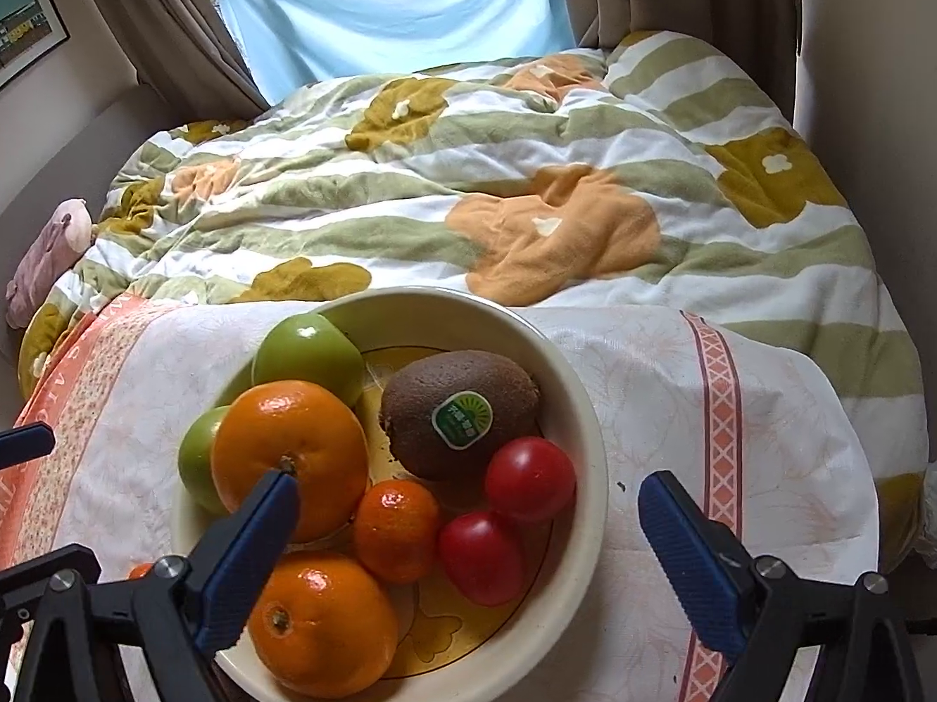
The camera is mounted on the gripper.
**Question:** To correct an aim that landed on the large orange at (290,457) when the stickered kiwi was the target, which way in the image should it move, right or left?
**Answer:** Right.

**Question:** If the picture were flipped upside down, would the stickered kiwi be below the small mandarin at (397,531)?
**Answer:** Yes.

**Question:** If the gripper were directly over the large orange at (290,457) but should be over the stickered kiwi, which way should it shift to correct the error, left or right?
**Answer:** Right.

